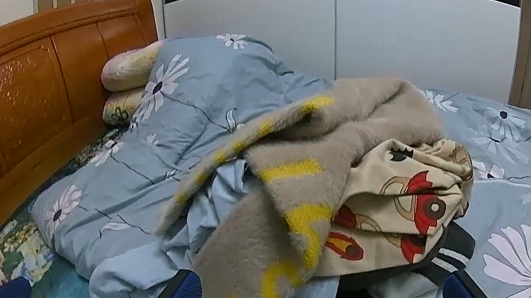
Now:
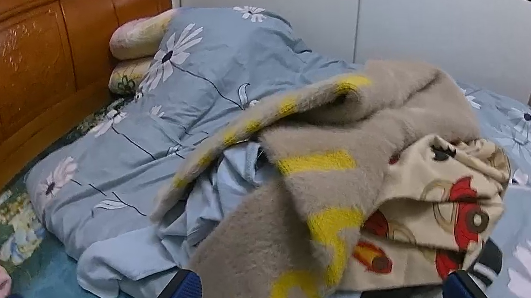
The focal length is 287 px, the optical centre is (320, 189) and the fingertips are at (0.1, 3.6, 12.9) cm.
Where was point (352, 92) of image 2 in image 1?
[316, 112]
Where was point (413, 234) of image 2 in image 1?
[378, 224]
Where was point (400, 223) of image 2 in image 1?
[366, 215]
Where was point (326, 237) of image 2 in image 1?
[301, 228]
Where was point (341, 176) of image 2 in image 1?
[310, 180]
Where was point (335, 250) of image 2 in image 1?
[310, 239]
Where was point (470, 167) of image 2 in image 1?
[427, 164]
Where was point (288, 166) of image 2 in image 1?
[268, 175]
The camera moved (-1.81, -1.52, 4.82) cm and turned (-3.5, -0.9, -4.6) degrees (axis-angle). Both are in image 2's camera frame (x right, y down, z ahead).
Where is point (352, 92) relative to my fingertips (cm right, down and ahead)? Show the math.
Match in image 1: (316, 112)
Lens distortion: too large to triangulate
Depth by eye ≈ 20.9 cm
Right of the camera ≈ 2.5 cm
Down from the camera ≈ -7.4 cm
Offset = (right, down, depth) - fingertips = (2.5, -7.4, 20.9) - (0.1, 3.6, 12.9) = (2.4, -11.0, 8.0) cm
Would closing now pinch that exact spot? no
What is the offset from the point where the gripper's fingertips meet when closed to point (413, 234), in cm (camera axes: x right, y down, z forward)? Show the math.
Match in image 1: (378, 224)
Lens distortion: too large to triangulate
Depth by eye ≈ 22.3 cm
Right of the camera ≈ 7.6 cm
Down from the camera ≈ 3.6 cm
Offset = (right, down, depth) - fingertips = (7.6, 3.6, 22.3) - (0.1, 3.6, 12.9) = (7.5, 0.0, 9.4) cm
Would closing now pinch that exact spot? no
